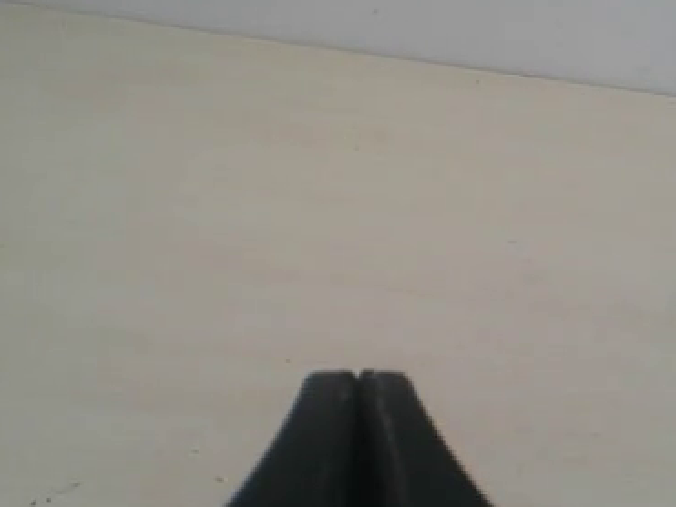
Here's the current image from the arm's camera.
Which object lies further away from the lens, the spot at (39, 279) or the spot at (425, 13)?
1: the spot at (39, 279)
2: the spot at (425, 13)
Answer: 2
camera distance: the spot at (93, 347) less than the spot at (527, 37)?
1: Yes
2: No
Answer: 1
I'd like the distance from the camera to the spot at (35, 185).
1: 28.0 centimetres
2: 16.1 centimetres
3: 48.6 centimetres
Answer: 3
How far away from the viewer does the spot at (469, 451) sit?
1: 36.5 centimetres
2: 62.4 centimetres
Answer: 1
In this picture, how far from the camera is the spot at (24, 325)?
1: 19.0 centimetres
2: 27.5 centimetres
3: 39.8 centimetres
Answer: 3
How far apart, point to point, are the spot at (469, 451) and the spot at (39, 279)?
1: 14.7 centimetres
2: 21.1 centimetres
Answer: 2
